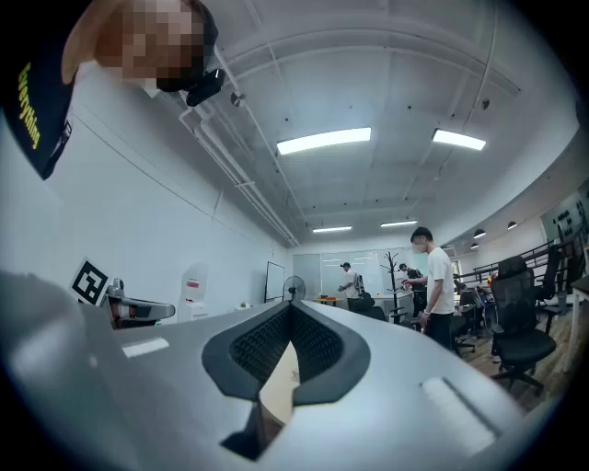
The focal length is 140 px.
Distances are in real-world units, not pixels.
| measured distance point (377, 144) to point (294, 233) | 4.23 metres |
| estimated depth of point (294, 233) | 5.76 metres |
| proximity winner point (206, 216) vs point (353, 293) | Point (206, 216) |
